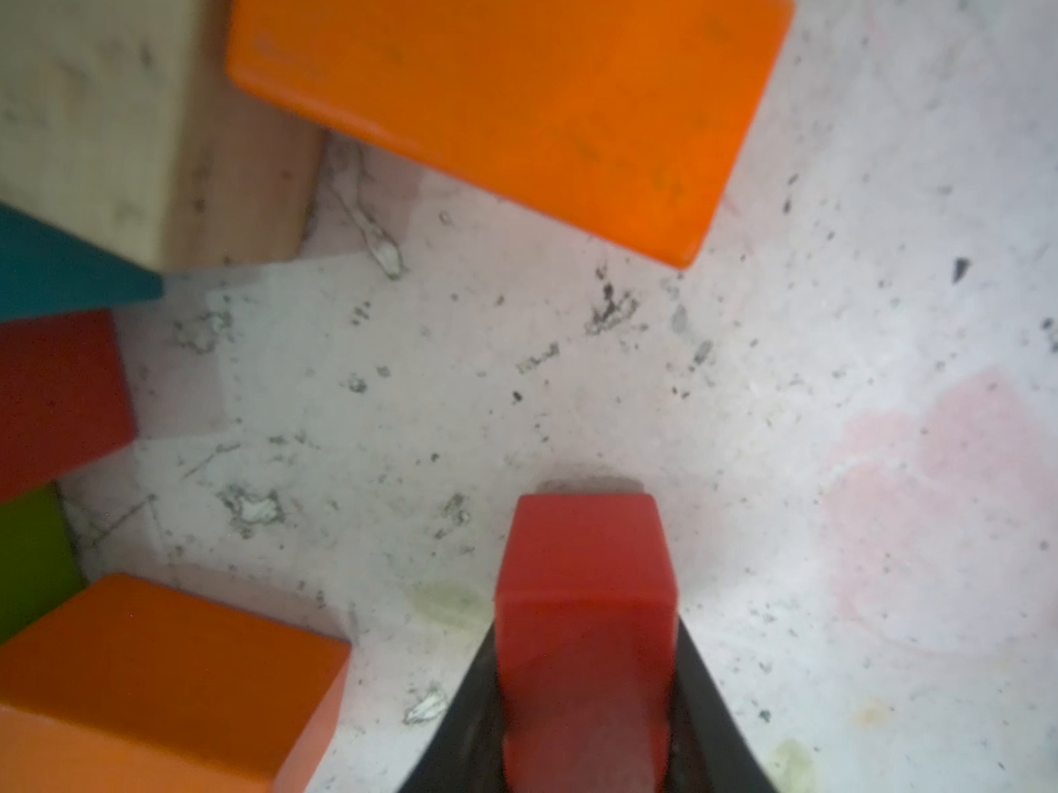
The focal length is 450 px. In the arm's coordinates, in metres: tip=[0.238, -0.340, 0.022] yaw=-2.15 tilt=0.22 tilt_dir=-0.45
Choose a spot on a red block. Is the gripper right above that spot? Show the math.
Red block: pixel (588, 596)
Where the gripper would land: (587, 637)
Offset right in the image ≈ 0.002 m
Offset up in the image ≈ 0.025 m
Image right, in the arm's axes = (cos(yaw), sin(yaw)) = (cos(-2.15), sin(-2.15)) = (-0.547, -0.837)
Image up, in the arm's axes = (-sin(yaw), cos(yaw)) = (0.837, -0.547)
Move = offset right · image right + offset up · image up = 0.002 · (-0.547, -0.837) + 0.025 · (0.837, -0.547) = (0.020, -0.015) m
Goal = tip + move = (0.238, -0.340) + (0.020, -0.015) = (0.258, -0.355) m
Length of the move = √(0.020² + (-0.015)²) = 0.025 m
Lined up (within 0.02 m)? 0.025 ≥ 0.02, so no
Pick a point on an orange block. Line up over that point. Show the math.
Orange block: pixel (151, 691)
Where the gripper would land: (587, 637)
Offset right in the image ≈ -0.085 m
Offset up in the image ≈ -0.005 m
Image right, in the arm's axes = (cos(yaw), sin(yaw)) = (cos(-2.15), sin(-2.15)) = (-0.547, -0.837)
Image up, in the arm's axes = (-sin(yaw), cos(yaw)) = (0.837, -0.547)
Move = offset right · image right + offset up · image up = -0.085 · (-0.547, -0.837) + (-0.005) · (0.837, -0.547) = (0.042, 0.074) m
Goal = tip + move = (0.238, -0.340) + (0.042, 0.074) = (0.280, -0.266) m
Length of the move = √(0.042² + 0.074²) = 0.085 m
Lined up already (within 0.02 m)? 0.085 ≥ 0.02, so no
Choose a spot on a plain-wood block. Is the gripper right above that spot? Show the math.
Plain-wood block: pixel (107, 131)
Where the gripper would land: (587, 637)
Offset right in the image ≈ -0.056 m
Offset up in the image ≈ 0.087 m
Image right, in the arm's axes = (cos(yaw), sin(yaw)) = (cos(-2.15), sin(-2.15)) = (-0.547, -0.837)
Image up, in the arm's axes = (-sin(yaw), cos(yaw)) = (0.837, -0.547)
Move = offset right · image right + offset up · image up = -0.056 · (-0.547, -0.837) + 0.087 · (0.837, -0.547) = (0.103, -0.001) m
Goal = tip + move = (0.238, -0.340) + (0.103, -0.001) = (0.341, -0.341) m
Length of the move = √(0.103² + (-0.001)²) = 0.103 m
Lined up (within 0.02 m)? 0.103 ≥ 0.02, so no
